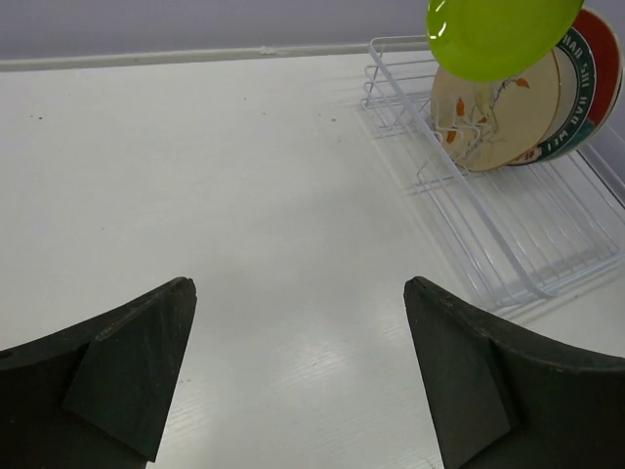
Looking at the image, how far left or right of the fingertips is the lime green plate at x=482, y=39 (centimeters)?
Right: 17.5 centimeters.
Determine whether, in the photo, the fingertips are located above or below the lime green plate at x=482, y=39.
Below.
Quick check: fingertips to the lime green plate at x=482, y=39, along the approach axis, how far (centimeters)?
31.2 centimeters.
